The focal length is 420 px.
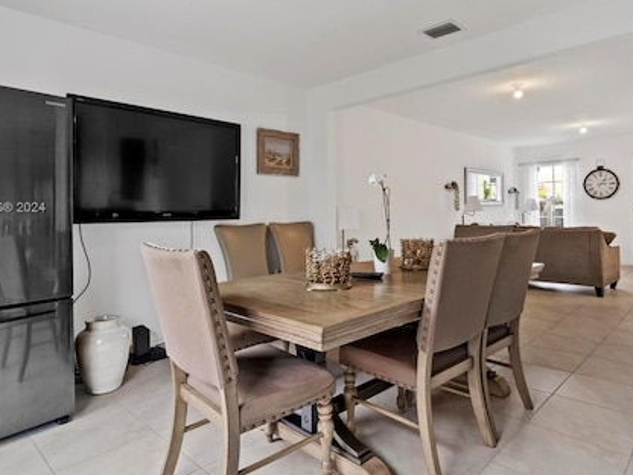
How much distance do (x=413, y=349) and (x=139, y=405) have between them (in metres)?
1.67

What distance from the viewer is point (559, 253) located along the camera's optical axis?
5.21 m

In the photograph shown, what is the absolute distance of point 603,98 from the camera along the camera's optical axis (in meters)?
4.93

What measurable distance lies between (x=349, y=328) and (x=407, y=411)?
1171 mm

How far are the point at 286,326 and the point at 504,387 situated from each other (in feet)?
5.52

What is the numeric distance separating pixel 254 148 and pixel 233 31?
1219 millimetres

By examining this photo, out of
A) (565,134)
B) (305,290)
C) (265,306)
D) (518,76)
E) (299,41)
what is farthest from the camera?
(565,134)

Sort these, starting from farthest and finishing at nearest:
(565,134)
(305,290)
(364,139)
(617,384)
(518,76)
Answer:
(565,134)
(364,139)
(518,76)
(617,384)
(305,290)

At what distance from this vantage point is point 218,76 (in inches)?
148

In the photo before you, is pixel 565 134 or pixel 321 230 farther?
pixel 565 134

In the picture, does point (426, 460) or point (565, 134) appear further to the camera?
point (565, 134)

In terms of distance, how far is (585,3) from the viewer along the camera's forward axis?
255 centimetres

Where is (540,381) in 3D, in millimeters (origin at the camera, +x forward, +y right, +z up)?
(2651, 1421, -896)

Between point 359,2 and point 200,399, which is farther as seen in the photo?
point 359,2

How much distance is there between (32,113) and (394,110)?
174 inches

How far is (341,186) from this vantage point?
205 inches

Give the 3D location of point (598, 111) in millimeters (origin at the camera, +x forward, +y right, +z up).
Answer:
(5626, 3992, 1778)

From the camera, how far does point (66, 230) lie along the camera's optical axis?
2356mm

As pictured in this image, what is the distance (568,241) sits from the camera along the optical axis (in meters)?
5.11

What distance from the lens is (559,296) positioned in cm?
511

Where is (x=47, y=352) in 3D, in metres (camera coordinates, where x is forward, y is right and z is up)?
(2.31, -1.38, -0.58)

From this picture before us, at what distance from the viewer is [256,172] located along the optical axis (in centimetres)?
408

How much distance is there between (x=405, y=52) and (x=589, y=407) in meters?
2.81
